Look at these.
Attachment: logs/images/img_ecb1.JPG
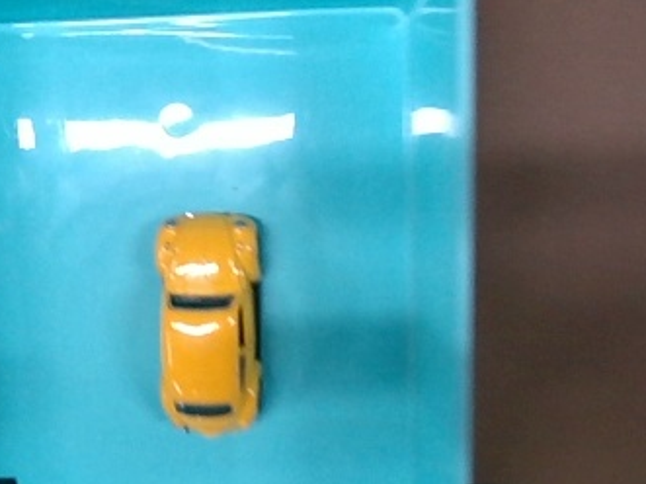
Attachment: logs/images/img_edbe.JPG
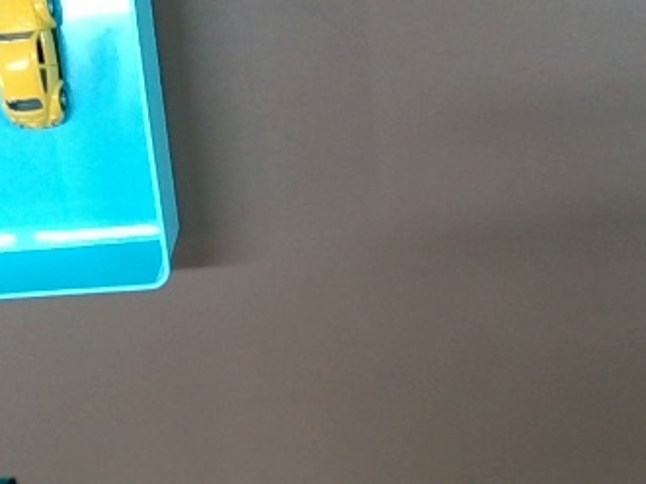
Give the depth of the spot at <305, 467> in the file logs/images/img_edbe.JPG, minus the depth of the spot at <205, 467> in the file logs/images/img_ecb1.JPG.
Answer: 29.5 cm
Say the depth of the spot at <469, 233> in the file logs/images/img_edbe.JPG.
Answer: About 62.1 cm
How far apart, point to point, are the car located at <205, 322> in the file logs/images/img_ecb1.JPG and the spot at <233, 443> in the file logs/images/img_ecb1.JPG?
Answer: About 7.7 cm
